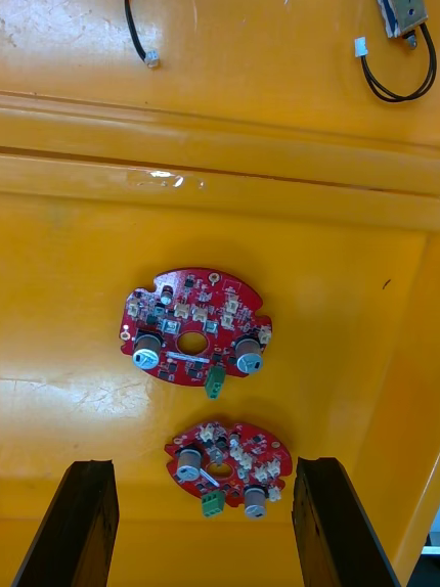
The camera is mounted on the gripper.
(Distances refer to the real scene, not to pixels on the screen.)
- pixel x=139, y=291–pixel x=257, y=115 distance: 11.8 cm
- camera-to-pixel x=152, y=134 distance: 15.4 cm
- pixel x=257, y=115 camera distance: 21.2 cm
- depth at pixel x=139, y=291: 23.5 cm
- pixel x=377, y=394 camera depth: 29.4 cm
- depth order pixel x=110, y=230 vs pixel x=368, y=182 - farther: pixel x=110, y=230
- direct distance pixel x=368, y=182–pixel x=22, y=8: 18.2 cm
